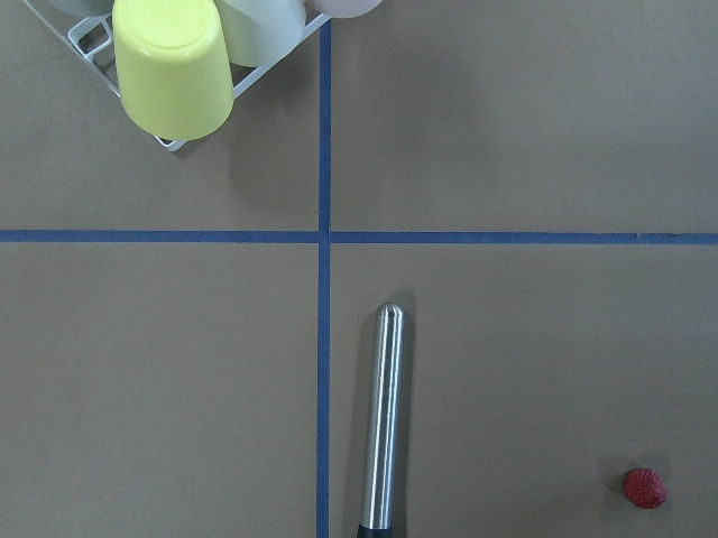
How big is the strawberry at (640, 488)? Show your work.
Physical size: about 3.2 cm
Opposite edges: (623, 488), (666, 488)
Apparent size = 666 - 623 = 43 px
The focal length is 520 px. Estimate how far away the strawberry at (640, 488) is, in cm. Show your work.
Depth = focal length * physical size / apparent size = 520 * 3.2 / 43 = 38.7 cm
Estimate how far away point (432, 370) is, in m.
0.430
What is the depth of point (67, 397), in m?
0.421
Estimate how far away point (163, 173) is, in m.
0.436
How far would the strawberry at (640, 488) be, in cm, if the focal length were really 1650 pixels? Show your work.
Depth = focal length * physical size / apparent size = 1650 * 3.2 / 43 = 122.8 cm
